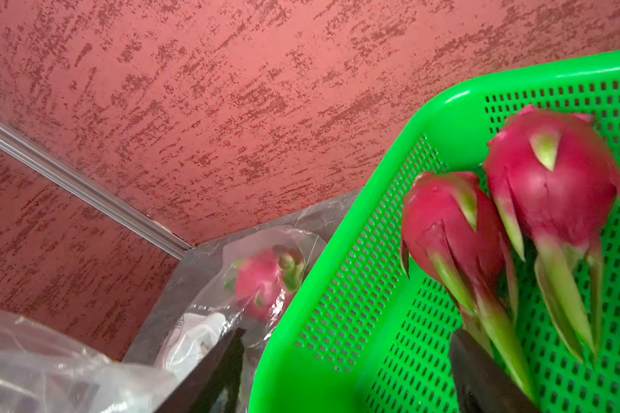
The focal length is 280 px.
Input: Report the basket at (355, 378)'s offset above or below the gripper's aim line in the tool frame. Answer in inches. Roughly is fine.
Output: Down 8 in.
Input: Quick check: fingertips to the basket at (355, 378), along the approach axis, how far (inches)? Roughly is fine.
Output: 4 in.
